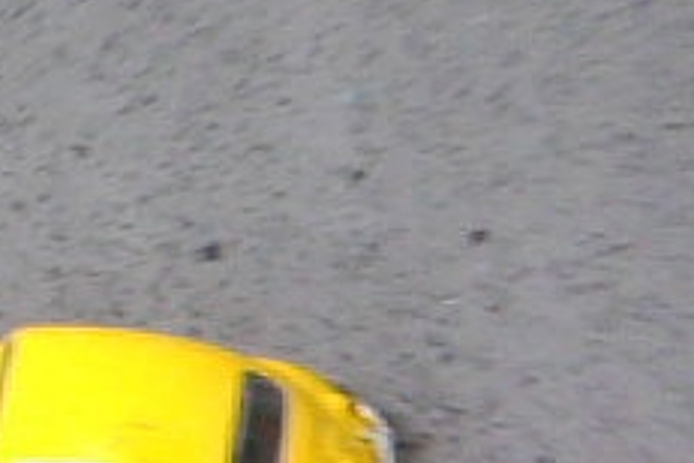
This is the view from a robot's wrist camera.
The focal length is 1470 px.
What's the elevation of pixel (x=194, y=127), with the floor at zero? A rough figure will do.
0 cm
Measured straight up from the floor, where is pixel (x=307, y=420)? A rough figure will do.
2 cm
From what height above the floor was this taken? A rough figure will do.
27 cm
